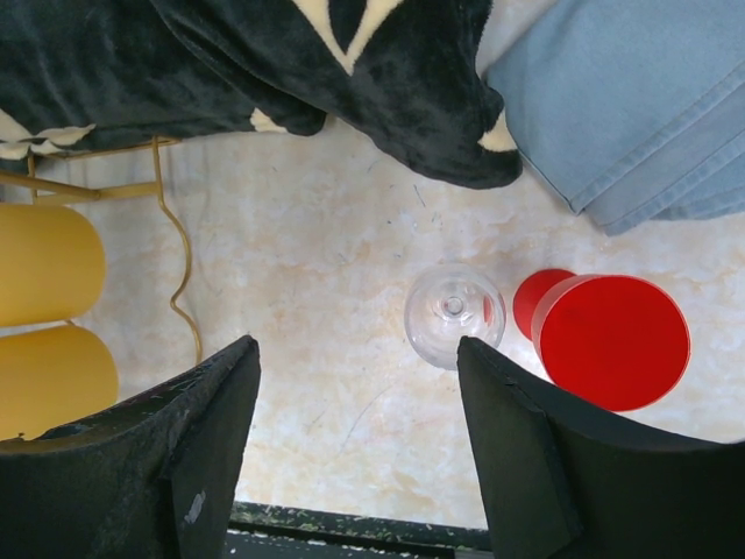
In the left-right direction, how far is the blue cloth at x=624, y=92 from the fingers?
21.4cm right

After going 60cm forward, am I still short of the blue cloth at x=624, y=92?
no

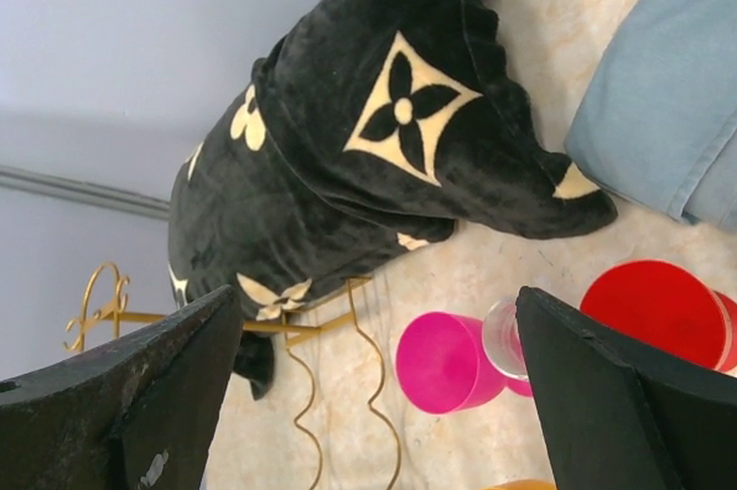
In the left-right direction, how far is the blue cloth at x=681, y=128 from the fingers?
25.7cm right

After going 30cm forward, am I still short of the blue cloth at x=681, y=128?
no

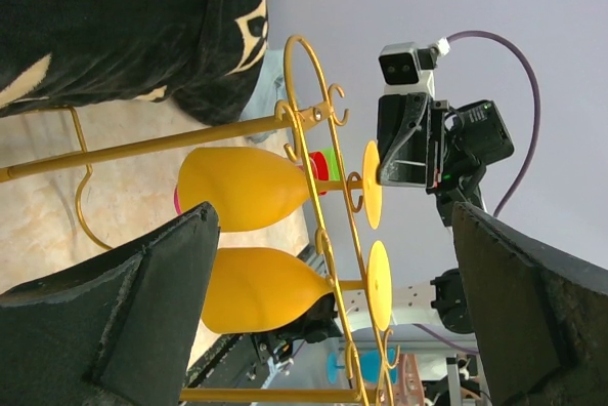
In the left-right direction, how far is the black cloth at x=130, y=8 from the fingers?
17.4cm left

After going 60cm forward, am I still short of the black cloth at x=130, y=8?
no

